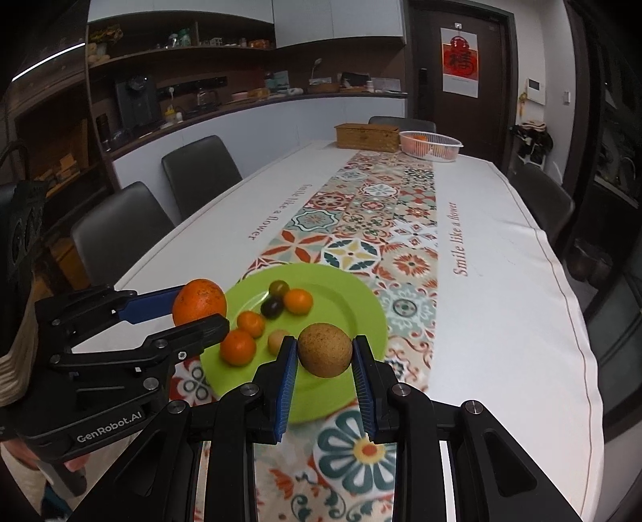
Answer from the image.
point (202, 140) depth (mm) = 969
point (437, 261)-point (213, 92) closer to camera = point (437, 261)
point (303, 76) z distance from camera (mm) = 1698
